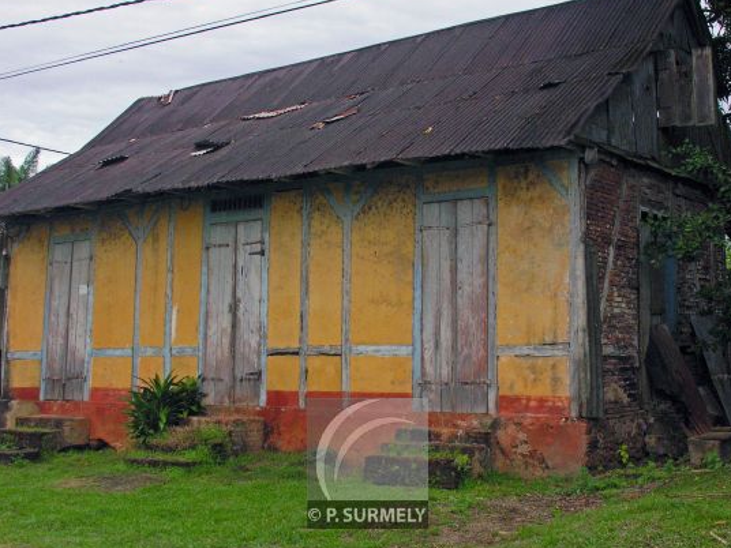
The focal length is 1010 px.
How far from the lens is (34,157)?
3483cm

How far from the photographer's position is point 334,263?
13.8m

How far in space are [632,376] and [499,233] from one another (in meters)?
2.54

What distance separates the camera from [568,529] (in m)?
8.64

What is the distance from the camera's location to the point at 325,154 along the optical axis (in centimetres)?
1340

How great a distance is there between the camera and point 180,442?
13.9 meters

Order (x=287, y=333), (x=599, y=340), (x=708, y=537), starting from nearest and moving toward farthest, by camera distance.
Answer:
(x=708, y=537) < (x=599, y=340) < (x=287, y=333)

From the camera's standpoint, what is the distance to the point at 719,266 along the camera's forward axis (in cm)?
1569

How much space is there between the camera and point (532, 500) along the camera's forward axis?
34.8 feet

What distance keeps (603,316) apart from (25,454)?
8.81 metres

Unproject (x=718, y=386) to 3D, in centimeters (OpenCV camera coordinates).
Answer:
(493, 157, 1410)

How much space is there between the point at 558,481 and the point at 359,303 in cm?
369

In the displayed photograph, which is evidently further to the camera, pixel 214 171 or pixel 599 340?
pixel 214 171

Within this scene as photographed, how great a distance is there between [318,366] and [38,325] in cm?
623

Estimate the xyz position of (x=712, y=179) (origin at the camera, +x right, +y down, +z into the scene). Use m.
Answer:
(4.87, -1.33, 14.13)

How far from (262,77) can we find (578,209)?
9.28 meters

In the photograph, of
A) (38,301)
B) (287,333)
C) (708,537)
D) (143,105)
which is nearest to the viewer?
(708,537)

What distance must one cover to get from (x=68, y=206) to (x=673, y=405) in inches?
384

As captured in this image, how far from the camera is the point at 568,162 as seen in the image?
11.8 meters

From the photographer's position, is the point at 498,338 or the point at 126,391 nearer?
the point at 498,338

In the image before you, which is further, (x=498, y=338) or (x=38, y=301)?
(x=38, y=301)

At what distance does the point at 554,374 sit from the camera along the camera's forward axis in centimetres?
1173

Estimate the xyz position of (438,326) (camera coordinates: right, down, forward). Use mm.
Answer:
(920, 662, 12719)
